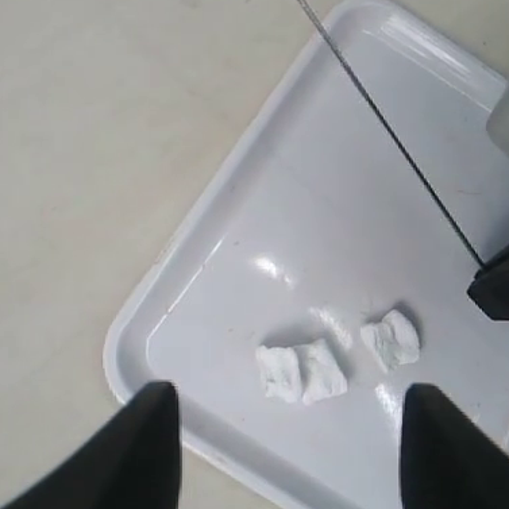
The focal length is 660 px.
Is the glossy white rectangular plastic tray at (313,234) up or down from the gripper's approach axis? Down
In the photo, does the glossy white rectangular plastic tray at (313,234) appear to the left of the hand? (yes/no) No
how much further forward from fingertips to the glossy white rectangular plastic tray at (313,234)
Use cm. 22.4 cm
